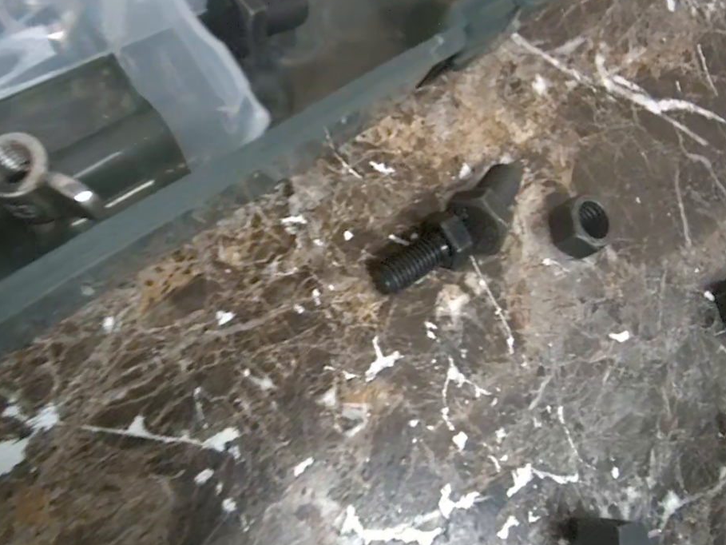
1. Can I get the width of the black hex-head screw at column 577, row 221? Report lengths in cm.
2.4 centimeters.
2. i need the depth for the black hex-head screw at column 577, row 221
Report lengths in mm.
205 millimeters.
